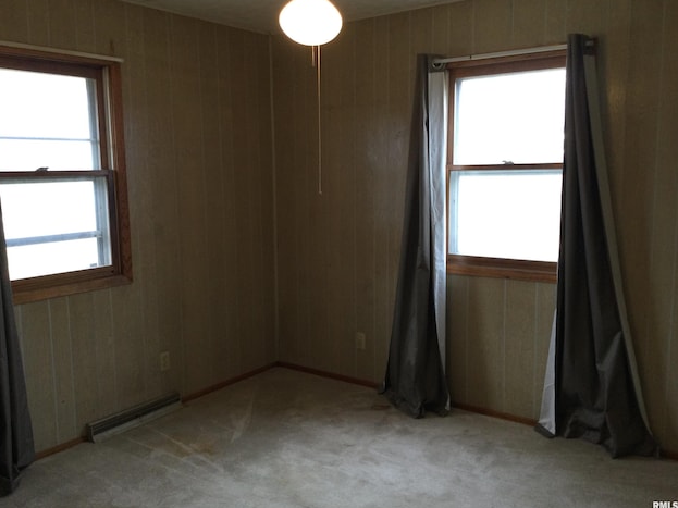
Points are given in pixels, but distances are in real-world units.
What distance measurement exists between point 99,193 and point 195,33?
116cm

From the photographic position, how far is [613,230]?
315 centimetres

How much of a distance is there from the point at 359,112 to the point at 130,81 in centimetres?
139

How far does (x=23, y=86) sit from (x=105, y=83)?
44 cm

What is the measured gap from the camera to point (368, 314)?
4.16 metres

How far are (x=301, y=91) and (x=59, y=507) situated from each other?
284 cm

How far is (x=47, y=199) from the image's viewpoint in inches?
128

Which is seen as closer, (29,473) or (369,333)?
(29,473)

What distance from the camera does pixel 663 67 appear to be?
3002 millimetres

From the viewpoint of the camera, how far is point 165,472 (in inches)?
120

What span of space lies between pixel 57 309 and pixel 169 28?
1730 millimetres

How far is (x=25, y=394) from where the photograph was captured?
3.01 meters

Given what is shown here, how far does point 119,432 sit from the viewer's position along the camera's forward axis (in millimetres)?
3496

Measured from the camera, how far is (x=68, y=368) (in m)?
3.32

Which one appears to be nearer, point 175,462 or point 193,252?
point 175,462

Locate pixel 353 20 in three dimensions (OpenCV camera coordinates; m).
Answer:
(0.09, -1.46, 3.93)

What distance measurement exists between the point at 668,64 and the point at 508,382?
6.10ft

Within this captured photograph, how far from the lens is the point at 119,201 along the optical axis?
11.5 feet

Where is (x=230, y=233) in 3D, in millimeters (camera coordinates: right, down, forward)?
(-727, -138, 4207)

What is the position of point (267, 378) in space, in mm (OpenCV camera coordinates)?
(-502, 867, 4401)
